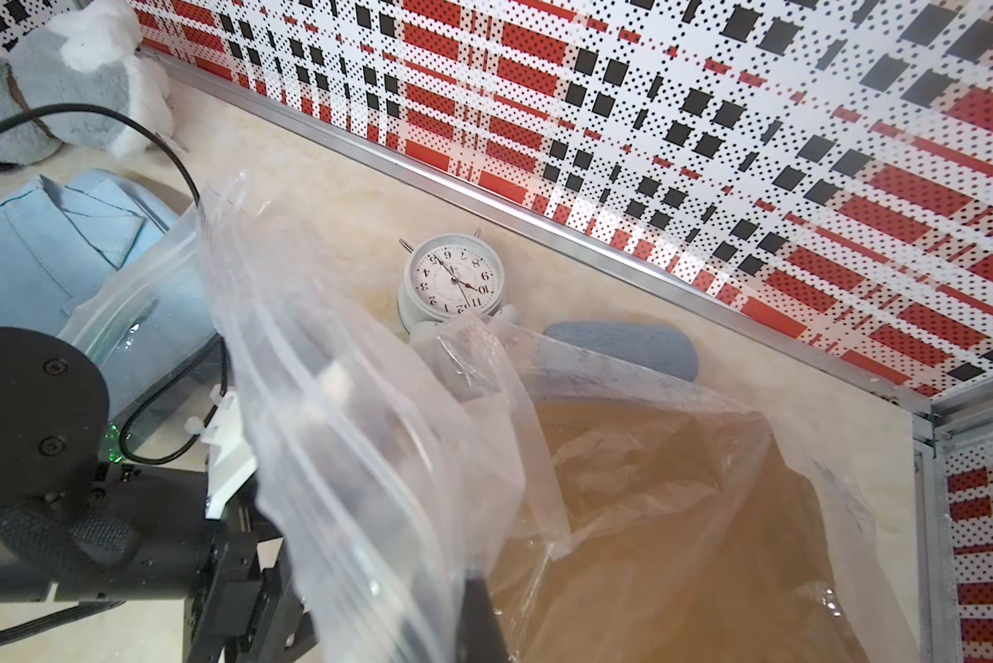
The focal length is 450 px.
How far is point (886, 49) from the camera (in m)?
0.330
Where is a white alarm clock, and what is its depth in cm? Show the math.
Location: (454, 277)
Edges: (399, 290), (503, 266)
Size in pixels = √((503 − 399)² + (290 − 266)²) = 107 px
Physical size ≈ 11.3 cm
Distance = focal length × physical size / size in pixels = 450 × 11.3 / 107 = 47.5 cm
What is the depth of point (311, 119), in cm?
66.1
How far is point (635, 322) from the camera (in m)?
0.524
